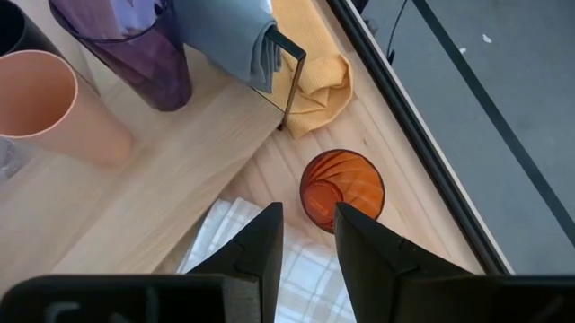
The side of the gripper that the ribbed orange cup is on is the right.
